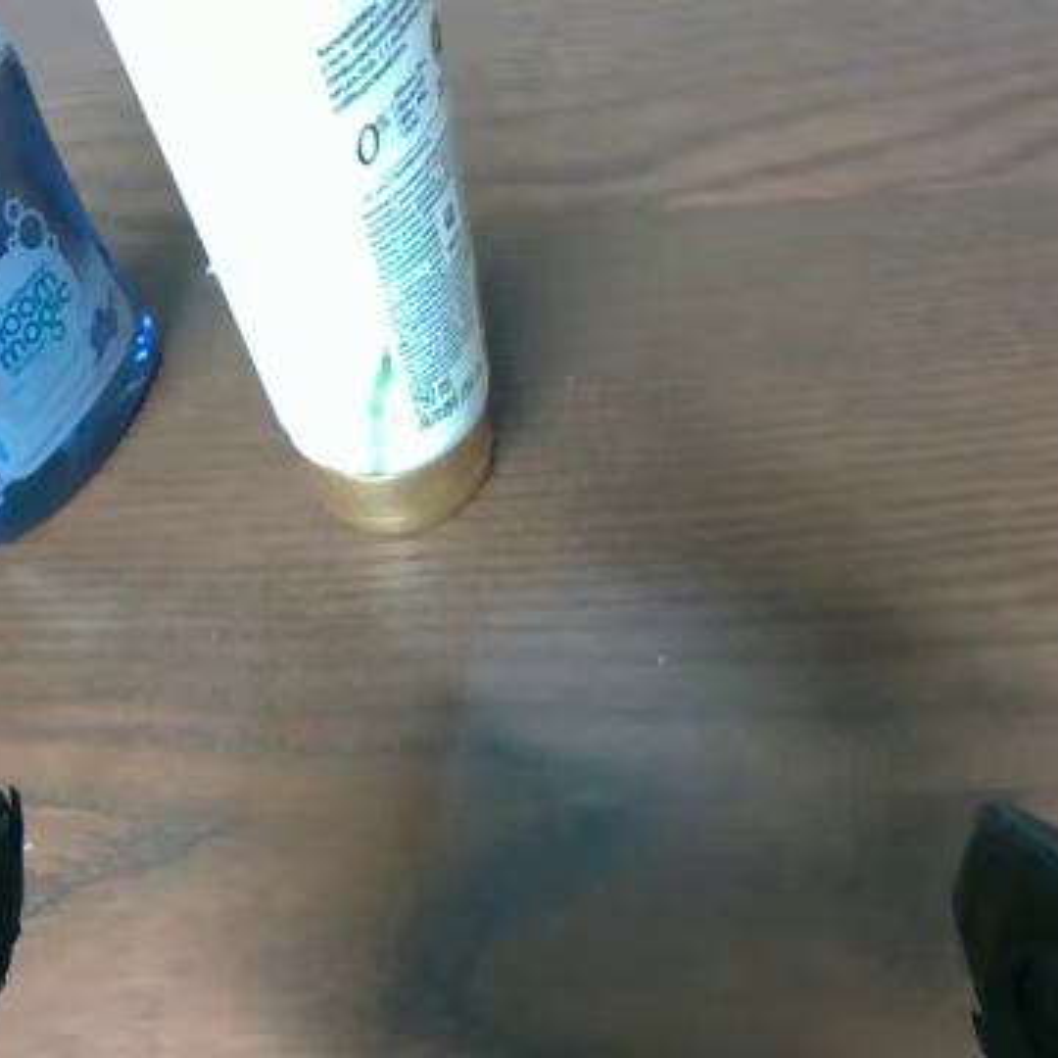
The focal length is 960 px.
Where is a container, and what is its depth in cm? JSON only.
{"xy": [295, 89], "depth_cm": 13.1}
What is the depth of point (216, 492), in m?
0.243
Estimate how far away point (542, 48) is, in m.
0.340
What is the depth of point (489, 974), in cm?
17.9
